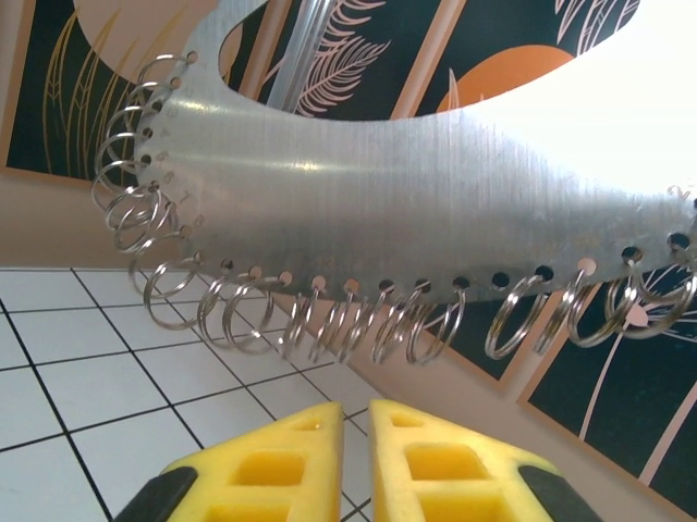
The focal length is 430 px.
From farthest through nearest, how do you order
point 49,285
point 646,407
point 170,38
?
point 170,38, point 49,285, point 646,407

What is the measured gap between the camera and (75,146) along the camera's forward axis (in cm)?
62.7

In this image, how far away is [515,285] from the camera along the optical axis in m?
0.102

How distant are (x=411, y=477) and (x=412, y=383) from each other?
629 millimetres

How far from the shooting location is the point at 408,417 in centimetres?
8.1

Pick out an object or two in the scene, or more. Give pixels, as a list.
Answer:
- brushed grey band [413, 208]

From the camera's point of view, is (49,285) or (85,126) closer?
(49,285)

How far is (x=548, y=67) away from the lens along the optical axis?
1.848 ft

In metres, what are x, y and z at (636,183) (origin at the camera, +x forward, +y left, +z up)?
(0.093, -0.063, 0.018)

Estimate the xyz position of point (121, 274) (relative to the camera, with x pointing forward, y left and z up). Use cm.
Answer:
(66.5, 35.2, -1.4)

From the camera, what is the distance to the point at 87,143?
636 mm

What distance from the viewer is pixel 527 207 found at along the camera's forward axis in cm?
10.0

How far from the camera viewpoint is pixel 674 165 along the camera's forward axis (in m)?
0.091

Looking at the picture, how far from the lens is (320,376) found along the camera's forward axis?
0.632 m

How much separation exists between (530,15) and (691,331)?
1.458ft

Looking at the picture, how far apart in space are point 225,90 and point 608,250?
0.366 feet

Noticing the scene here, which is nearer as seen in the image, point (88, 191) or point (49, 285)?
point (49, 285)

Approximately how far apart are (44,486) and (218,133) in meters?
0.353
